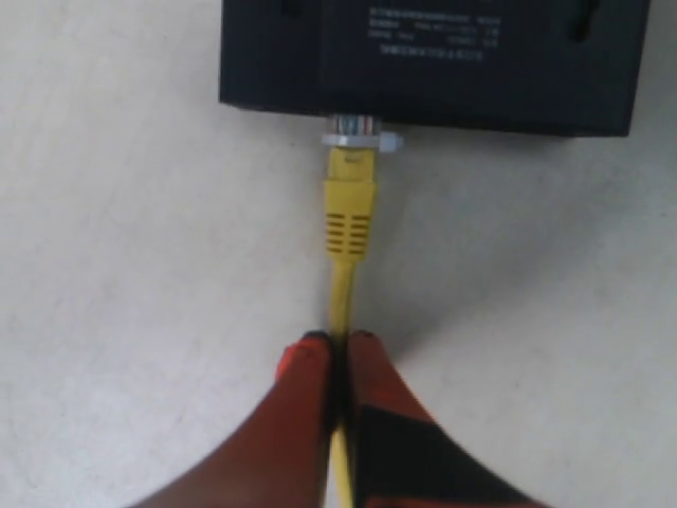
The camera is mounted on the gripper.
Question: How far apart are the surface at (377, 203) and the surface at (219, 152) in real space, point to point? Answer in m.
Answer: Roughly 0.04 meters

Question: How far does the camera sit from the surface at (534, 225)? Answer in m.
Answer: Roughly 0.13 meters

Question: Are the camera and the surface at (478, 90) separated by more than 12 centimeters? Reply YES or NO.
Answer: NO

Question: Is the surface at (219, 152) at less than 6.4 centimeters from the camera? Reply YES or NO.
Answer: NO

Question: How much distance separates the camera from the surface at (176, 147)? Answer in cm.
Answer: Roughly 13 centimeters

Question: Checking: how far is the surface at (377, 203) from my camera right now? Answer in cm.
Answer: Roughly 13 centimeters

